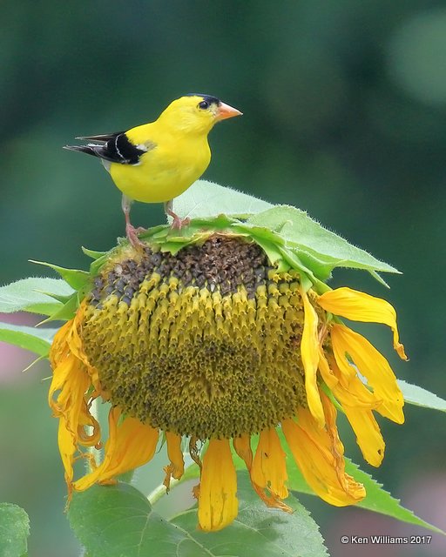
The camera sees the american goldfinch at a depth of 964 mm.
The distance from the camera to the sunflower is 907 mm.
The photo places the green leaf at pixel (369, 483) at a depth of 981 mm.
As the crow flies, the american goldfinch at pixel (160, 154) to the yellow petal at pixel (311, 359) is 173 mm.
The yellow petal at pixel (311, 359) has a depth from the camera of 890 mm.
